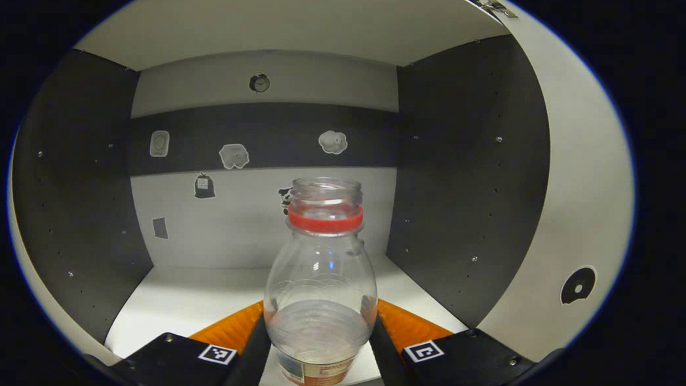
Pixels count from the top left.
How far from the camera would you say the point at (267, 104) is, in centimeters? Approximately 28.9 centimeters.
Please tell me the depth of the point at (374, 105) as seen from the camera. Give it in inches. The depth is 13.6 inches.
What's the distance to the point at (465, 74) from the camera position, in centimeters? The camera is 19.3 centimeters from the point at (465, 74).
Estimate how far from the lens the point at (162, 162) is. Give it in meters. Approximately 0.247 meters.
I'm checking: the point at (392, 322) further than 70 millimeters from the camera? Yes
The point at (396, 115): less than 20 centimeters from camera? No
